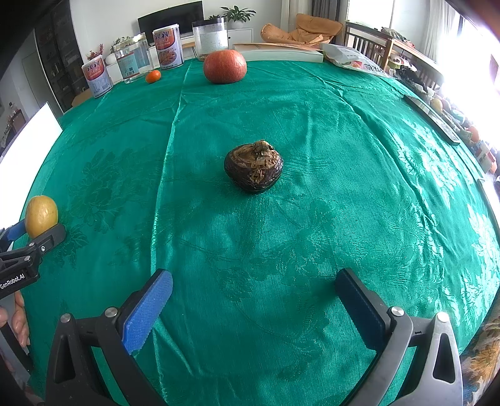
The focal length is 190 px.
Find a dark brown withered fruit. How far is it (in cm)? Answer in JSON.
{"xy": [254, 166], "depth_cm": 12.3}
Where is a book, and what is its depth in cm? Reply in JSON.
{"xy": [281, 51], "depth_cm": 31.3}
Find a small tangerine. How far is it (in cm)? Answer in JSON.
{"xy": [153, 76], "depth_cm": 28.1}
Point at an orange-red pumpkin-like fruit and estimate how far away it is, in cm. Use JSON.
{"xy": [224, 66], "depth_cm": 21.7}
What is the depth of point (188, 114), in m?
0.204
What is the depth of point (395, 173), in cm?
15.4
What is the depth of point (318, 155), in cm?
16.3
